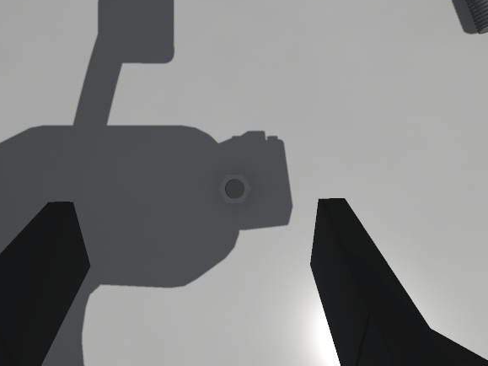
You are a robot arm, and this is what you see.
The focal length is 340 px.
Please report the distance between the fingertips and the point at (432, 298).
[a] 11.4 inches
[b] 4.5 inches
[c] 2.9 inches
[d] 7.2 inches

b

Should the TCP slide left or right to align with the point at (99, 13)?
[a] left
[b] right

a

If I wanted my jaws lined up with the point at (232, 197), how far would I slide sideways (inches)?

0.4 inches to the right

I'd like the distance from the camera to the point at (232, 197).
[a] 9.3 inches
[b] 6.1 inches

b

